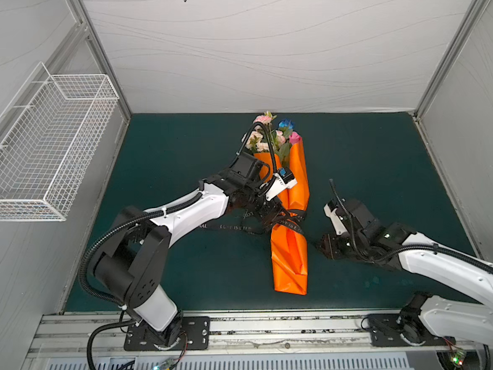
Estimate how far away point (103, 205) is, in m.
0.99
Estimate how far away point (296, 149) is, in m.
0.96
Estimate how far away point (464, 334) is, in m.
0.56
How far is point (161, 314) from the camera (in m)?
0.61
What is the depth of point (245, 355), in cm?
73.0
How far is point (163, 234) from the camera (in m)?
0.46
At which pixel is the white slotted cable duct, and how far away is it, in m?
(382, 361), 0.723 m
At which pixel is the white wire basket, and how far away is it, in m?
(33, 163), 0.696 m
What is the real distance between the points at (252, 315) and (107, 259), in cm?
45.9
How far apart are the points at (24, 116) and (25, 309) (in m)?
0.45
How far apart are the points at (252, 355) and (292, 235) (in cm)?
29.7
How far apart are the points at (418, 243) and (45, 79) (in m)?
0.92
